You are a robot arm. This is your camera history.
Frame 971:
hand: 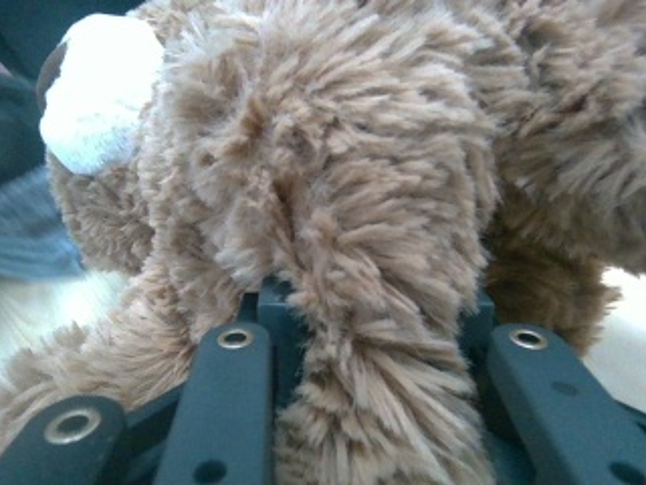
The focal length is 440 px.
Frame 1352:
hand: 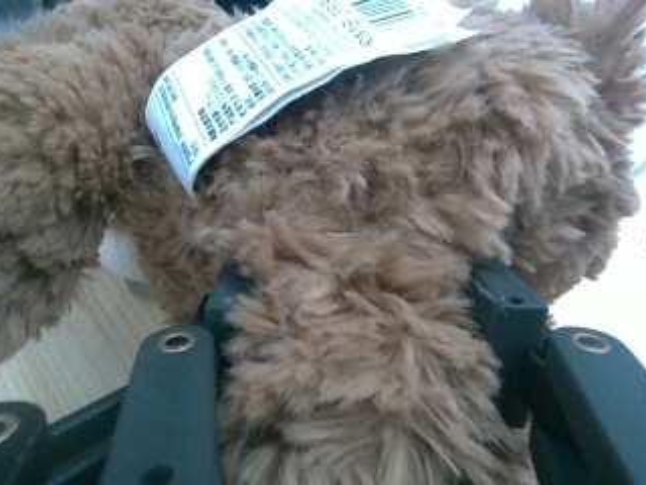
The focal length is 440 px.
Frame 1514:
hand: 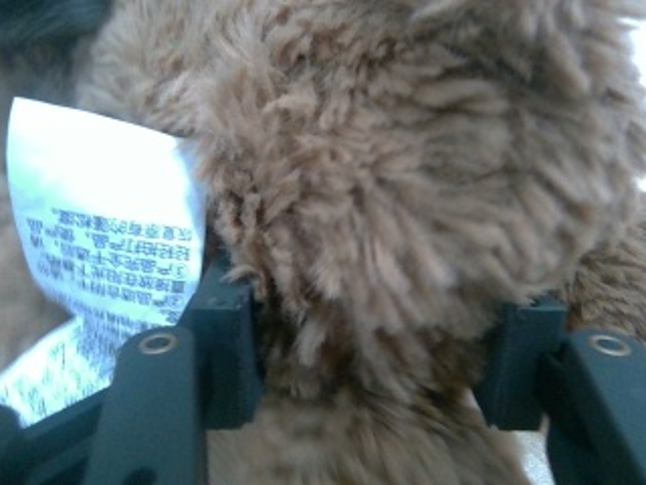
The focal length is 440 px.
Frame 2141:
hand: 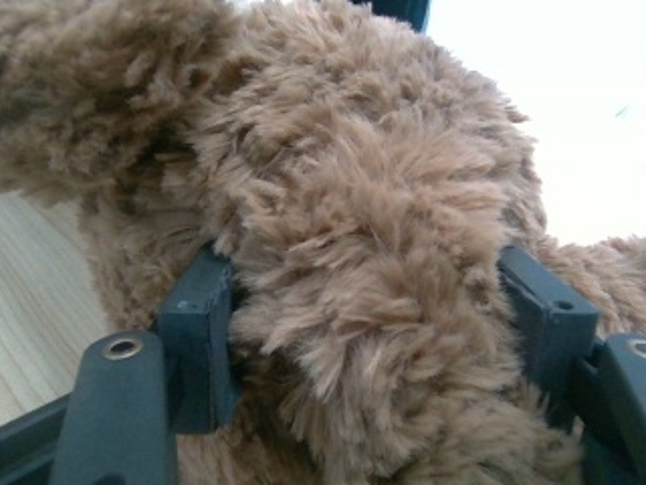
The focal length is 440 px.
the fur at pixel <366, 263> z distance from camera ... 77 millimetres
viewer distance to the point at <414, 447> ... 69 millimetres
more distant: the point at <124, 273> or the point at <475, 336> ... The point at <124, 273>
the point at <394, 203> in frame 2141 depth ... 79 millimetres
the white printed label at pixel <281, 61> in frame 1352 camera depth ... 88 millimetres
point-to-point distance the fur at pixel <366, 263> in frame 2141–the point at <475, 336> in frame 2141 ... 22 millimetres
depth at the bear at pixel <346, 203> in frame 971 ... 77 millimetres
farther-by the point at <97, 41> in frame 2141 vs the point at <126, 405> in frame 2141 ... 28 millimetres
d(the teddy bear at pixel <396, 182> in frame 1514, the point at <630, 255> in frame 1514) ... 55 millimetres
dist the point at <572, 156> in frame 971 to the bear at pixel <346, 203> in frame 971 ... 44 millimetres
